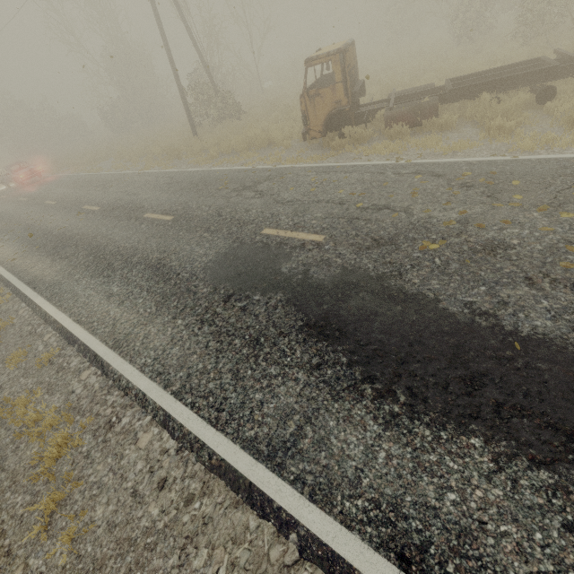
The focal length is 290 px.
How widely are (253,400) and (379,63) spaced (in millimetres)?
23480

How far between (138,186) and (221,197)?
6.00 m

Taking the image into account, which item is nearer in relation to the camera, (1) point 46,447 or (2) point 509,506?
(2) point 509,506

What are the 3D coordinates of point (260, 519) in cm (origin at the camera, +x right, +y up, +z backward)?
(-24, -215, -265)

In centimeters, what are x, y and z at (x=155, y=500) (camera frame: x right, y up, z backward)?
(-140, -226, -305)

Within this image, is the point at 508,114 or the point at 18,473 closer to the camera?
the point at 18,473

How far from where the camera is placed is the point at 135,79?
26.9 meters

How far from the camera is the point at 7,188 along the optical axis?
73.9 ft

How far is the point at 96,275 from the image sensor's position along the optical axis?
6.91 meters

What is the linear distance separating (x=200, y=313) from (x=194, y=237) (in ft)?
9.15

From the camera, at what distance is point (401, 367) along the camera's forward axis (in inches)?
124

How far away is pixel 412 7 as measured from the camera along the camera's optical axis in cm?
2320

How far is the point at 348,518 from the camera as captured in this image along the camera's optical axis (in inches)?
93.7

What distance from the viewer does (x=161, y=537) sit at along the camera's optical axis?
2.78 metres

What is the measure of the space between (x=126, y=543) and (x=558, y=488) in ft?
12.5

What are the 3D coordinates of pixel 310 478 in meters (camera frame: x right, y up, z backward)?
(0.22, -1.78, -2.66)

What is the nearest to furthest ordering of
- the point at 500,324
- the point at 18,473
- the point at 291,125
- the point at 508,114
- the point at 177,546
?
the point at 177,546
the point at 500,324
the point at 18,473
the point at 508,114
the point at 291,125

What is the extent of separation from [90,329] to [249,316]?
333cm

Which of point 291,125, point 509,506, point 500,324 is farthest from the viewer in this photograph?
point 291,125

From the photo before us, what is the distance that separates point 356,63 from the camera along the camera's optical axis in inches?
394

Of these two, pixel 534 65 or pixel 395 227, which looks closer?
pixel 395 227

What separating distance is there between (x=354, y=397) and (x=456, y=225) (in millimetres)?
3326
